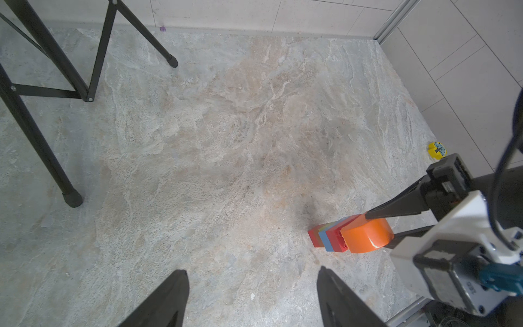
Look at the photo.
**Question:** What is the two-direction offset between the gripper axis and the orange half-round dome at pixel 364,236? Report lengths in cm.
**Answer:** 14.6 centimeters to the right / 9.2 centimeters down

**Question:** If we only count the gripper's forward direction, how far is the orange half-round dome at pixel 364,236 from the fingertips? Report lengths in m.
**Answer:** About 0.116 meters

